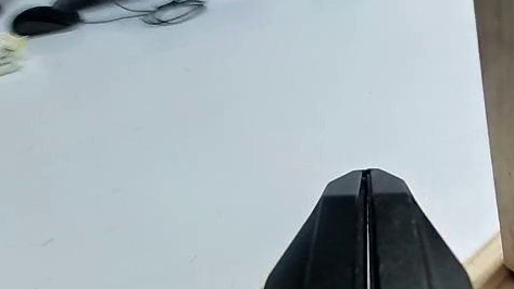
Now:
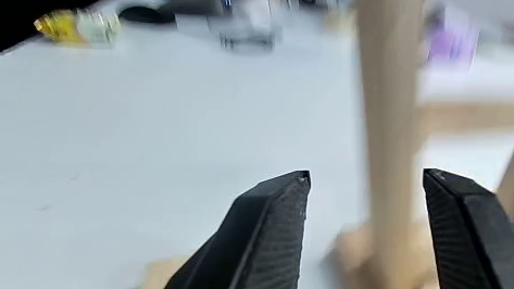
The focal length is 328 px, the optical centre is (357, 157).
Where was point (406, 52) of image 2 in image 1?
moved
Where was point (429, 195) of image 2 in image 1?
on the gripper
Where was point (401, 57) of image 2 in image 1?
moved
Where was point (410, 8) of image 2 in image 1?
moved
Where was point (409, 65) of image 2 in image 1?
moved
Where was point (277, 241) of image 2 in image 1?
on the gripper
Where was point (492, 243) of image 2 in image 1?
on the gripper
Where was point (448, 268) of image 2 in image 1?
on the gripper
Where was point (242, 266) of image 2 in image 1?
on the gripper
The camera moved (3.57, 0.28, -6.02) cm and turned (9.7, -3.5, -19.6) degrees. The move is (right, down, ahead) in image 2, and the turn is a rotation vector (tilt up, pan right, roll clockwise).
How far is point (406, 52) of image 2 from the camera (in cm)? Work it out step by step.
In image 1: it moved, so can't triangulate
Estimated depth: about 10.0 cm
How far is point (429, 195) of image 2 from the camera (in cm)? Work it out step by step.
In image 1: it moves with the camera, so can't triangulate
Estimated depth: about 9.3 cm
